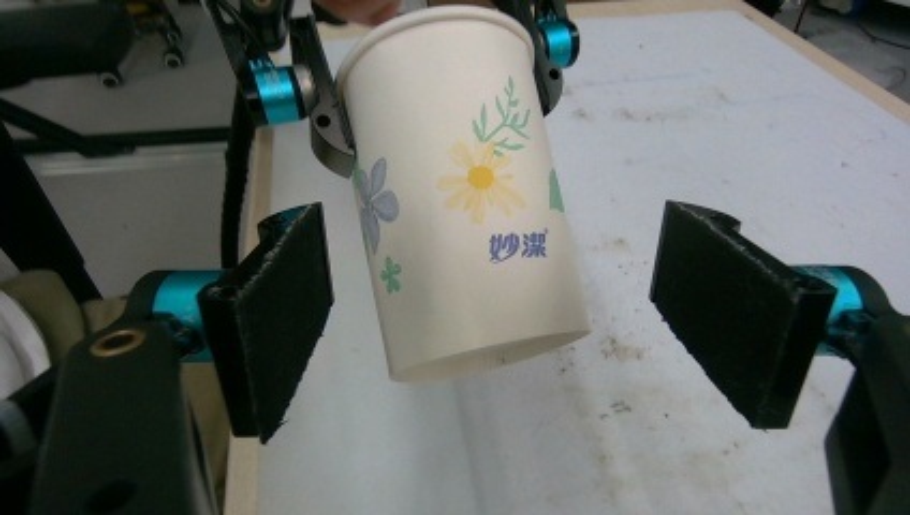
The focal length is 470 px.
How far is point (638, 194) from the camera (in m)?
0.32
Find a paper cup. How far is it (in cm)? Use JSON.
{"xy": [468, 245], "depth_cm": 10.3}
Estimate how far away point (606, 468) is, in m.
0.20
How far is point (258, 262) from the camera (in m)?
0.07
